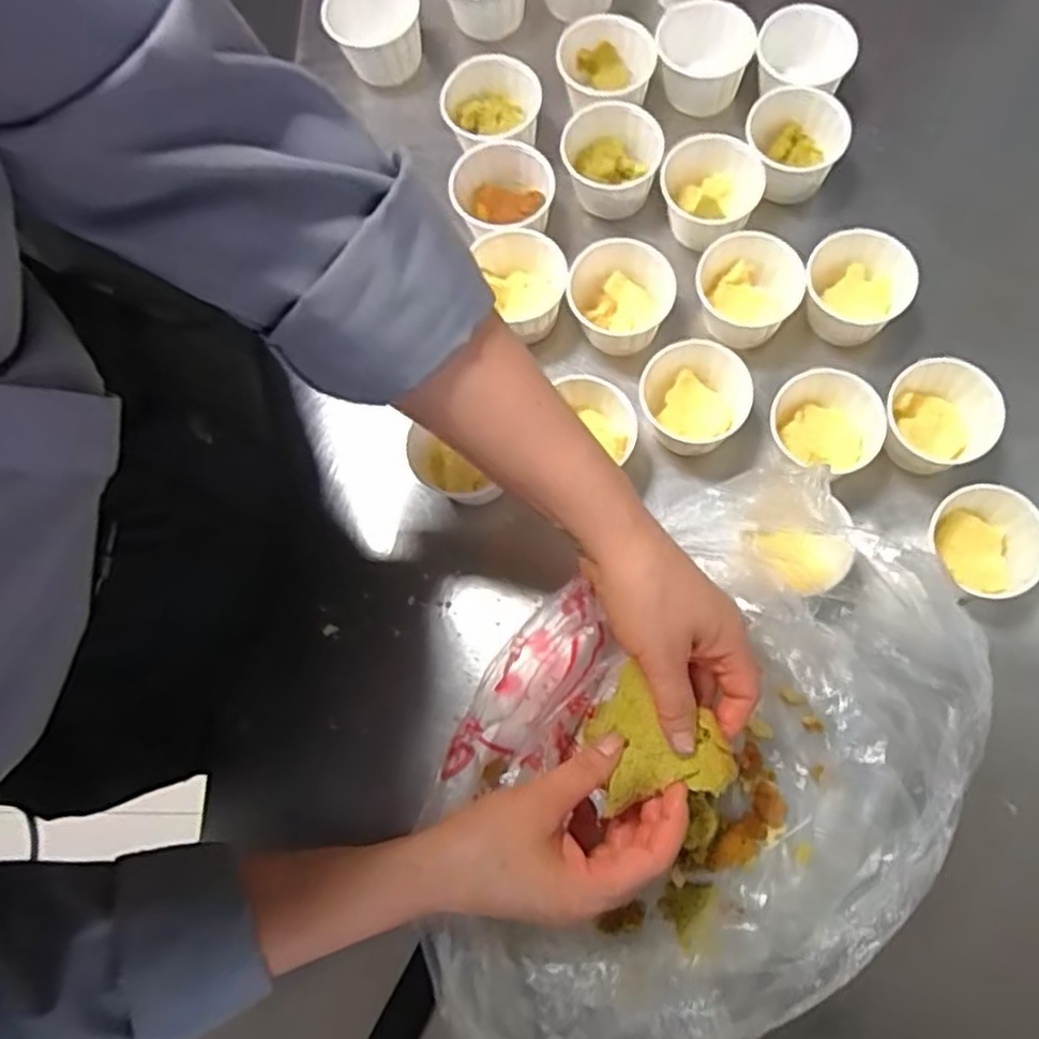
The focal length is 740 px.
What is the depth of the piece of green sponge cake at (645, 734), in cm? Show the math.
Opposite edges: (626, 660), (664, 793)
Real size ~ 7.0 cm
Size in the image = sqrt((664 - 626)**2 + (793 - 660)**2) = 138 px
Distance = focal length * real size / size in the image = 740 * 7.0 / 138 = 37.5 cm
